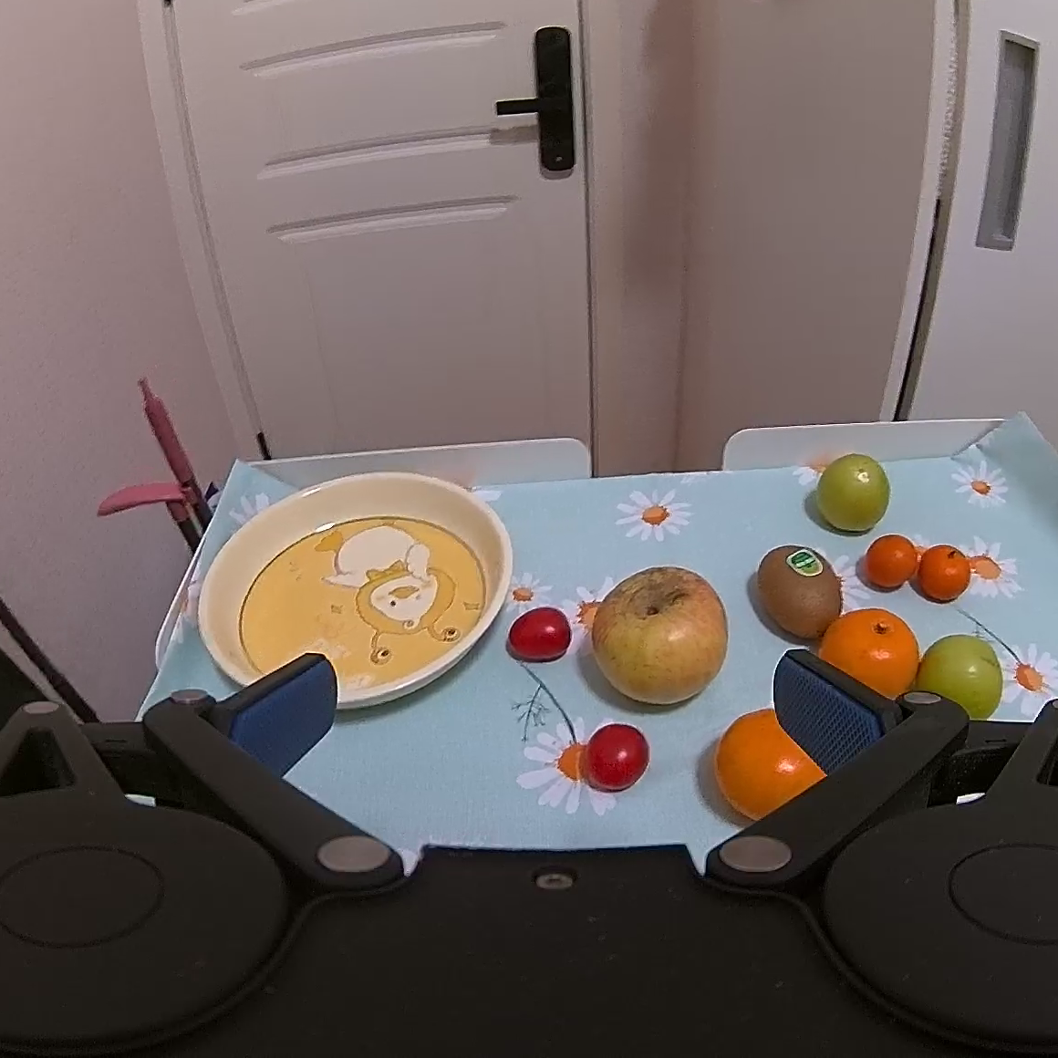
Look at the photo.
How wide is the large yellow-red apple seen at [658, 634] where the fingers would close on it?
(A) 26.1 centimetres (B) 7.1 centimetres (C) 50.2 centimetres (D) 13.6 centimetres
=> (B) 7.1 centimetres
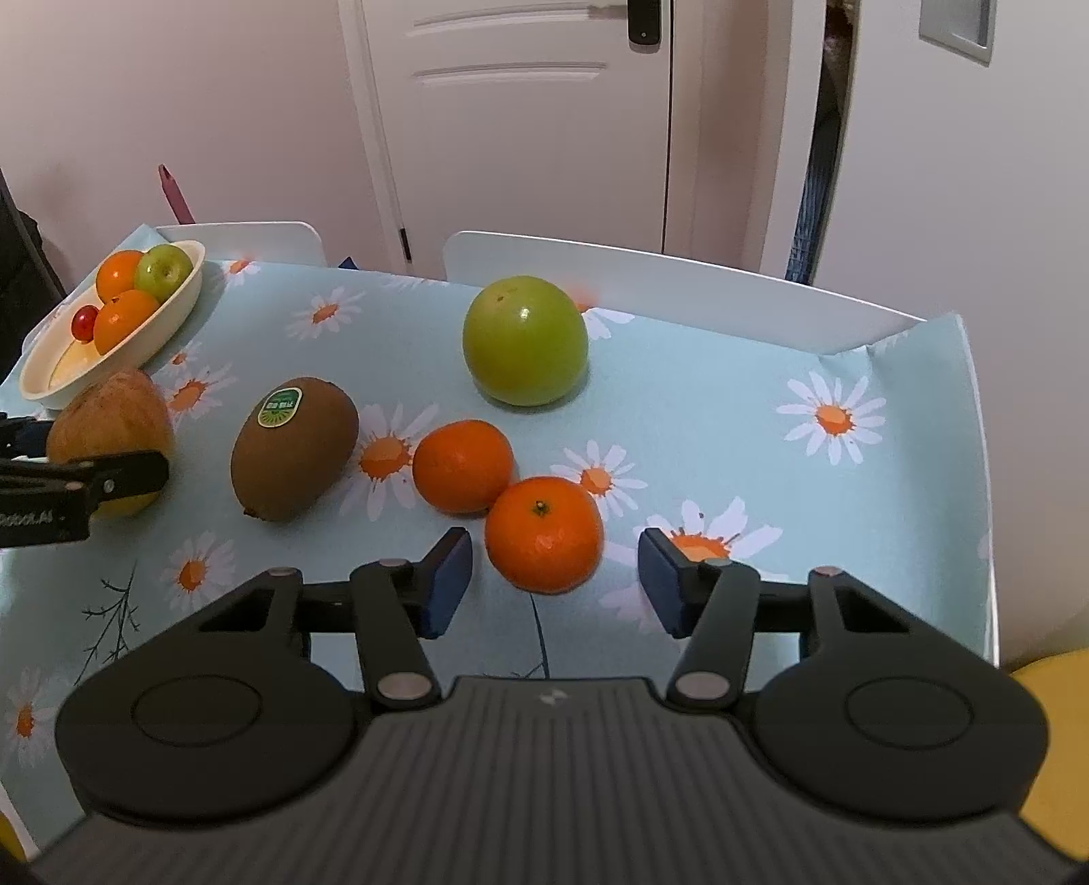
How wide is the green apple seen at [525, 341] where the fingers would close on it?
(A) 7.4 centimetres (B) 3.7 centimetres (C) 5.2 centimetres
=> (C) 5.2 centimetres
